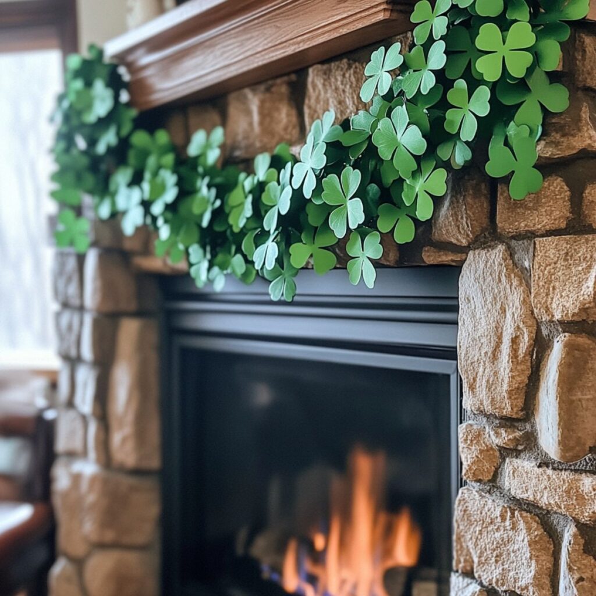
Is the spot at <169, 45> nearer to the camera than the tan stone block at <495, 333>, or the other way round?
The nearer to the camera, of the tan stone block at <495, 333> and the spot at <169, 45>, is the tan stone block at <495, 333>.

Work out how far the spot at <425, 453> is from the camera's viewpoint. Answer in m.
The spot at <425, 453> lies at roughly 1.968m from the camera.

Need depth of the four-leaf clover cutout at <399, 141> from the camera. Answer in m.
The four-leaf clover cutout at <399, 141> appears at a camera distance of 1.629m.

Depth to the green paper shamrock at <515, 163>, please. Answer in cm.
The range from the camera to the green paper shamrock at <515, 163> is 154.9cm.

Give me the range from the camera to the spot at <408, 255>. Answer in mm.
The spot at <408, 255> lies at roughly 1763mm from the camera.

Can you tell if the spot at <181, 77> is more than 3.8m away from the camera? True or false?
False.

